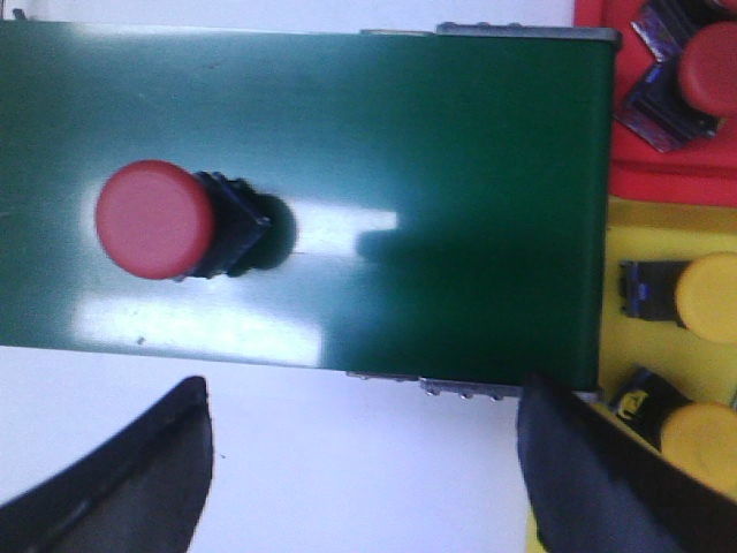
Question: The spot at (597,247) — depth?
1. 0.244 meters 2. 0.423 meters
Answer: 1. 0.244 meters

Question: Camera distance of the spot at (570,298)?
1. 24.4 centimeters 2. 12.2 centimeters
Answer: 1. 24.4 centimeters

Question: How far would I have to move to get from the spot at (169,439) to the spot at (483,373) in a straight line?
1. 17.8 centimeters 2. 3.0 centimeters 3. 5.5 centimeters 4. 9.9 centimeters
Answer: 1. 17.8 centimeters

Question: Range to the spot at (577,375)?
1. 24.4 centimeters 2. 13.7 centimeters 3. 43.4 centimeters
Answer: 1. 24.4 centimeters

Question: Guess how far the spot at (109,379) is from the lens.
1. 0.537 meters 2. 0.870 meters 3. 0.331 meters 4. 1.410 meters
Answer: 3. 0.331 meters

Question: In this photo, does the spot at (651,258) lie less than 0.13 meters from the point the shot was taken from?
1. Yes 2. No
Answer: 2. No

